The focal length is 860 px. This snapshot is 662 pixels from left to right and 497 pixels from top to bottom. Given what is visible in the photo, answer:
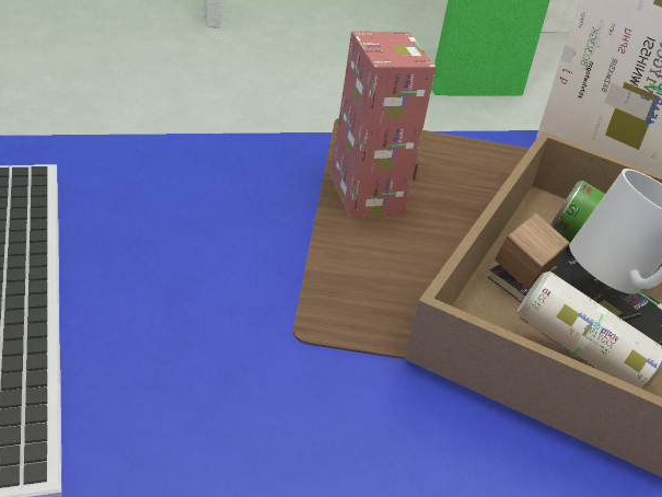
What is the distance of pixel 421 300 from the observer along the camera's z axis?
2.492 ft

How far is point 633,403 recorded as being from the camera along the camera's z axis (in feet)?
2.31

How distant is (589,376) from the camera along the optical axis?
0.71 meters

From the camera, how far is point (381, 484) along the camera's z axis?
0.69 m

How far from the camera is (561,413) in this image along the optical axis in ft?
2.45

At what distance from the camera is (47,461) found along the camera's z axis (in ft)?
2.17

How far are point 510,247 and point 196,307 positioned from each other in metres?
0.32

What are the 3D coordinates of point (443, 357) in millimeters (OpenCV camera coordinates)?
(103, 100, 780)

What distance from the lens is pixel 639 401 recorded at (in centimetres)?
69.9

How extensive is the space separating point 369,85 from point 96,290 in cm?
33.6

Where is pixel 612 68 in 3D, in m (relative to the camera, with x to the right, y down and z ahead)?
(0.349, -0.224, 1.043)

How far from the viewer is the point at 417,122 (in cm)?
91.1
